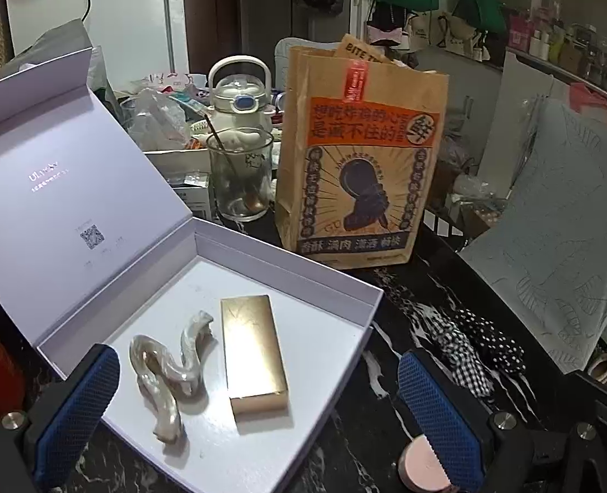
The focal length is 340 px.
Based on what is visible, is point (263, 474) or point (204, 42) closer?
point (263, 474)

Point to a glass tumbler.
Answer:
(241, 179)

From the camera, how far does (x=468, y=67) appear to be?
181.2 cm

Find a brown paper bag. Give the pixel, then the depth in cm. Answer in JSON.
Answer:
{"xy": [363, 163], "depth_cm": 32.1}

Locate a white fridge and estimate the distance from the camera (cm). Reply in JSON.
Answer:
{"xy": [130, 8], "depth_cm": 66.7}

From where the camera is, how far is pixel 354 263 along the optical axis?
0.39 meters

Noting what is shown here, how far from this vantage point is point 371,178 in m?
0.33

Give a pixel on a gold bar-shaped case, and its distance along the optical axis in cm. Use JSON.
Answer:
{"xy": [255, 357], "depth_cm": 25.5}

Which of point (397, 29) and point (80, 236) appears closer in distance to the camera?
point (80, 236)

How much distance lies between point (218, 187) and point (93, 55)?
12.32 inches

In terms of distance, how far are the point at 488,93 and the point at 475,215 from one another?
93.6 centimetres

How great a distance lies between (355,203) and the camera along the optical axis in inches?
13.55

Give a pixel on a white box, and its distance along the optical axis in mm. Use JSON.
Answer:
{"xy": [302, 274], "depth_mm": 335}

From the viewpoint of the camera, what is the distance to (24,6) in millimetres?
488

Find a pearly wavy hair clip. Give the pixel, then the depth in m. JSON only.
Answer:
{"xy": [169, 374], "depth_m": 0.238}

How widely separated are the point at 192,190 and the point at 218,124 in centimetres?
13.8

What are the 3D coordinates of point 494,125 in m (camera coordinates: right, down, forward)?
(1.004, -0.613, 1.479)

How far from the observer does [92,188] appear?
29.1cm

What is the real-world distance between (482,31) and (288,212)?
2522 mm

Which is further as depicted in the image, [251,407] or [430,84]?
[430,84]

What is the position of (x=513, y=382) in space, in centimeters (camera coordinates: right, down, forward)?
(22.6, 13.9, 28.8)

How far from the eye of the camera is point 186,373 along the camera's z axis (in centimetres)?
23.9

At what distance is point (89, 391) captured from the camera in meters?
0.08
